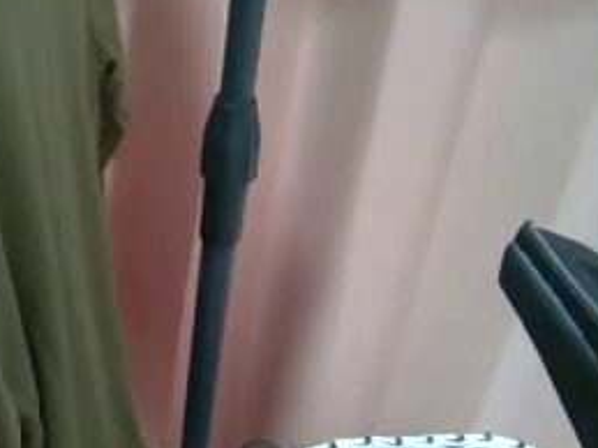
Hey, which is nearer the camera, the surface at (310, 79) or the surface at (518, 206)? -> the surface at (310, 79)
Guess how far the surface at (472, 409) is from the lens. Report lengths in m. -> ~0.946 m
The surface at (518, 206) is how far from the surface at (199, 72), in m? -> ~0.345 m
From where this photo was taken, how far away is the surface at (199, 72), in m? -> ~0.654 m
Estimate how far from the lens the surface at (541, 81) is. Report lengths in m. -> ~0.704 m
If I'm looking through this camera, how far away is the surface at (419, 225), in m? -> ~0.779 m
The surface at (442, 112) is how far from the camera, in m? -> ~0.708 m
